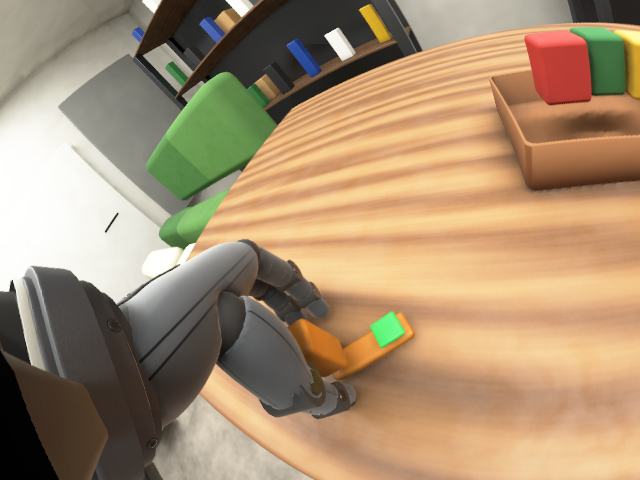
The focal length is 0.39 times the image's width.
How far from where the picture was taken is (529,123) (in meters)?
0.170

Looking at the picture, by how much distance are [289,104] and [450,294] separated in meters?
2.309

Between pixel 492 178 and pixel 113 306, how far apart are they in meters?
0.247

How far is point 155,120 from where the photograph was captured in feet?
7.217

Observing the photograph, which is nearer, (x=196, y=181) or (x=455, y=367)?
(x=455, y=367)

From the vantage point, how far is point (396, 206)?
22.2 centimetres

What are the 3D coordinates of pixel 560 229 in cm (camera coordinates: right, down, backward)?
(16.4, -0.7, -11.4)

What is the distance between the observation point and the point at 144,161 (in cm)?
213.3

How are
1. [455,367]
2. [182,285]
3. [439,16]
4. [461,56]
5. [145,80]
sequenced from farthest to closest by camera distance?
[145,80] > [439,16] > [461,56] > [455,367] > [182,285]

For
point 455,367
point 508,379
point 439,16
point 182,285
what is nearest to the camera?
point 182,285

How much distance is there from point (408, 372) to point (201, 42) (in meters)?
2.651

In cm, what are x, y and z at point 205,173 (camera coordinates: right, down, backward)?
(-64.0, -37.1, -126.2)

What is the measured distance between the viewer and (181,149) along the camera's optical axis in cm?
113.8

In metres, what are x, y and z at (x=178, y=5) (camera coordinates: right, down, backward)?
(-1.103, -1.829, -1.097)

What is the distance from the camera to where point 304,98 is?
1.943 meters

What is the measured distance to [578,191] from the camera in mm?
113

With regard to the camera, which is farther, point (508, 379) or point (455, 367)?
point (455, 367)

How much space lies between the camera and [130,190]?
2089 mm

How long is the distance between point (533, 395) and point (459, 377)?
0.154 ft

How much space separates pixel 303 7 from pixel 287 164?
5.591ft

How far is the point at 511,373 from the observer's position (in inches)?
3.69

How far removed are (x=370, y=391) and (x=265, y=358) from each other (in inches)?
3.73

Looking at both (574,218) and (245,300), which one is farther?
(574,218)
